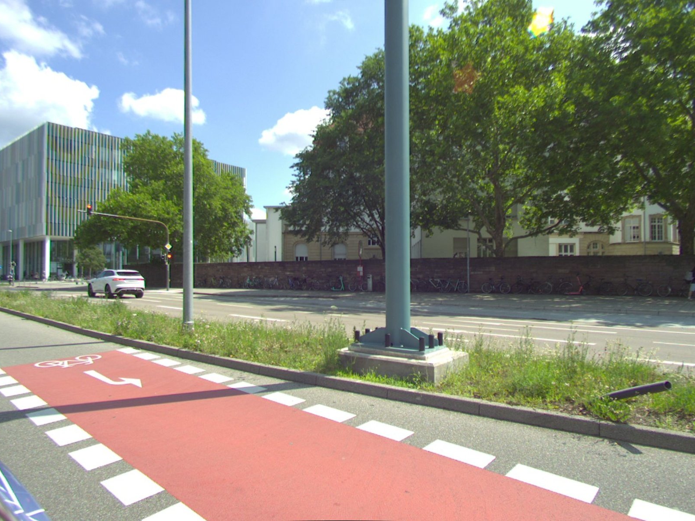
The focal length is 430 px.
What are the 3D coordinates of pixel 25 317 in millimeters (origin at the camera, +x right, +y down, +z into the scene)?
(-9724, 1663, 13008)

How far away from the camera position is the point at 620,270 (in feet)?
78.7

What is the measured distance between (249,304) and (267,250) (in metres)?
54.5

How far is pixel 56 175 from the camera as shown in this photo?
257ft

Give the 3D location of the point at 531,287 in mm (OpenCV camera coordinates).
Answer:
(10893, 1572, 25821)

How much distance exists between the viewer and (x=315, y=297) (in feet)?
92.0

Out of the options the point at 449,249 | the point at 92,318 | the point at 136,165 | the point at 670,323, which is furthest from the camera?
the point at 136,165

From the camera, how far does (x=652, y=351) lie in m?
8.24

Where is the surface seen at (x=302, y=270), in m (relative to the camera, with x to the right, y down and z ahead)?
(-3.61, 0.75, 34.23)

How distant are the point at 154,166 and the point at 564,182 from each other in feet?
130

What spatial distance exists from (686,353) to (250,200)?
43584 millimetres

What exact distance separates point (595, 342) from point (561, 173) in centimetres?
1282

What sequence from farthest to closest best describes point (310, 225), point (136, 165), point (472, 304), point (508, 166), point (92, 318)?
point (136, 165), point (310, 225), point (508, 166), point (472, 304), point (92, 318)

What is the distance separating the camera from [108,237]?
4306 centimetres

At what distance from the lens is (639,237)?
4770 centimetres

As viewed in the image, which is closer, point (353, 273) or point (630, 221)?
point (353, 273)

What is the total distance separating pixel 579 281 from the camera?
78.5ft

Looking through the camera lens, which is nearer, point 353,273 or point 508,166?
point 508,166

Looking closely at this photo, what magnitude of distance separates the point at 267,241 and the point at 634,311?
217 feet

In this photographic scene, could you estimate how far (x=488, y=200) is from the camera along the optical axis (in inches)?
1339

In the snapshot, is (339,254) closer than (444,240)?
No

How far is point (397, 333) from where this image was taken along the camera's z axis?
423 inches

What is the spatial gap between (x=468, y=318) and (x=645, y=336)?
6.12 meters
